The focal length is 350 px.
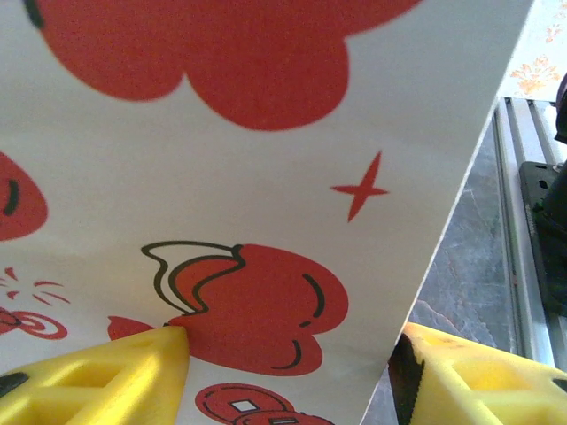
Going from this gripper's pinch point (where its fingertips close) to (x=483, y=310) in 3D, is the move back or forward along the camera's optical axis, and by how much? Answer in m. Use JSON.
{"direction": "forward", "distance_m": 0.143}

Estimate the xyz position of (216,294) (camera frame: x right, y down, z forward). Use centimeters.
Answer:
(-1.4, 1.8, 7.6)

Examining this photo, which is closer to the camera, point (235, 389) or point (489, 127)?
point (235, 389)

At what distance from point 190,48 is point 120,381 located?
59 mm

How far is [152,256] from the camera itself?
0.236ft

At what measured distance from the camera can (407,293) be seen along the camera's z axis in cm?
6.6

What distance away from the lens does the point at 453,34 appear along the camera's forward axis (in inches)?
1.63

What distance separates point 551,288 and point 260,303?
25.8 centimetres

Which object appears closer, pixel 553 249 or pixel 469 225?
pixel 553 249

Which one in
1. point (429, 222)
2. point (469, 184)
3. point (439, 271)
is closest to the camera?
point (429, 222)

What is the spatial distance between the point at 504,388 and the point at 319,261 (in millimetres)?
44

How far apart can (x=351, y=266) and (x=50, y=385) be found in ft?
0.20

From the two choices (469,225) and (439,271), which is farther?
(469,225)

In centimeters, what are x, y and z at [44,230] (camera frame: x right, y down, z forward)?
(-4.9, 0.4, 7.2)

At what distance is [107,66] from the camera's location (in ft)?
0.16

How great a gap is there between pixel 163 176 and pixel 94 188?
1.5cm

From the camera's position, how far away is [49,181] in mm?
64

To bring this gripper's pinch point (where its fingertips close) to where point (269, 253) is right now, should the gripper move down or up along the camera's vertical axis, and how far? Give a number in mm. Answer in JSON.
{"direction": "up", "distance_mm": 27}

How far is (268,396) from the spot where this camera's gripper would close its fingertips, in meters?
0.02

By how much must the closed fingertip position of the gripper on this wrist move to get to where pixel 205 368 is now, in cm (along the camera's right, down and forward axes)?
(-2.1, 0.7, -0.1)

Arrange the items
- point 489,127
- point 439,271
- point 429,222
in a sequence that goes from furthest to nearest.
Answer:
1. point 489,127
2. point 439,271
3. point 429,222

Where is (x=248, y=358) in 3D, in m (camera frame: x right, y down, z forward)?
(-0.008, 0.036, 0.087)

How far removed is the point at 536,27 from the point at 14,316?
0.63 metres

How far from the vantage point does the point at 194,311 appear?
0.262ft

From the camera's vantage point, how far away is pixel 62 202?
0.220 feet

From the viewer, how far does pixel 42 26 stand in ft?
0.16

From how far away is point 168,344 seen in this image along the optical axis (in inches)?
3.22
